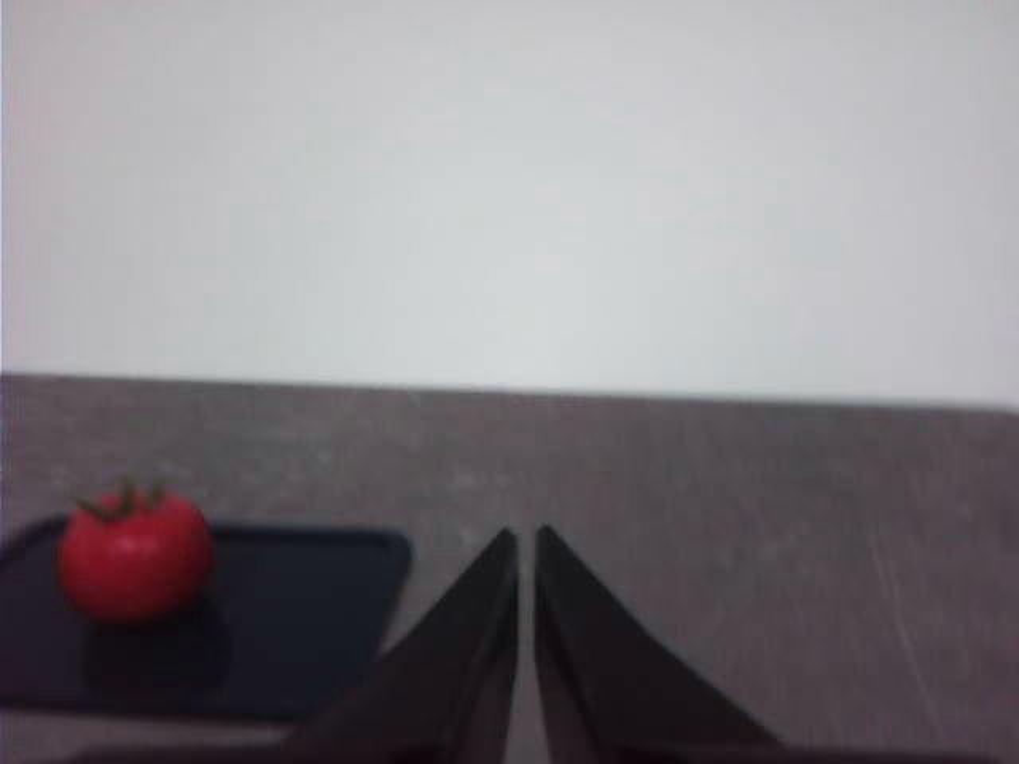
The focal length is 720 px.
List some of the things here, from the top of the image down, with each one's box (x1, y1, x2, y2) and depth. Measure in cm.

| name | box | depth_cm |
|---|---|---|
| red tomato | [59, 487, 213, 624] | 38.6 |
| black tray | [0, 519, 411, 721] | 42.1 |

